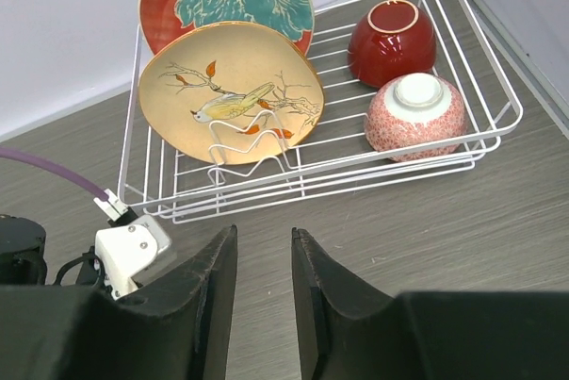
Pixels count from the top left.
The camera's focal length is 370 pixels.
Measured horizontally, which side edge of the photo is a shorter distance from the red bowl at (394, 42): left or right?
Right.

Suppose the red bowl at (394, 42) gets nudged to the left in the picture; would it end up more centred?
Yes.

